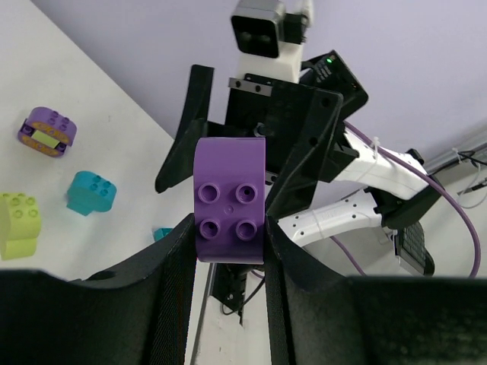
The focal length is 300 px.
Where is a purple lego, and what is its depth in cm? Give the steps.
Location: (230, 199)
Edges: (229, 138), (229, 263)
Size in the image = 263 - 138 = 125 px
Actual size ≈ 5.8 cm
Distance = focal length × actual size / size in the image = 300 × 5.8 / 125 = 13.9 cm
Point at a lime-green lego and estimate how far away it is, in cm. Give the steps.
Location: (19, 224)
Edges: (20, 193), (20, 257)
Size in the image = 257 - 193 = 64 px
Actual size ≈ 7.6 cm
Distance = focal length × actual size / size in the image = 300 × 7.6 / 64 = 35.6 cm
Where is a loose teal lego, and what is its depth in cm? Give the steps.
Location: (90, 192)
Edges: (71, 185), (111, 205)
Size in the image = √((111 - 71)² + (205 - 185)²) = 45 px
Actual size ≈ 6.0 cm
Distance = focal length × actual size / size in the image = 300 × 6.0 / 45 = 40.0 cm
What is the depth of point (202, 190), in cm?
13.1
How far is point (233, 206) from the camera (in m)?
0.131
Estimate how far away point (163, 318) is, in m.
0.075
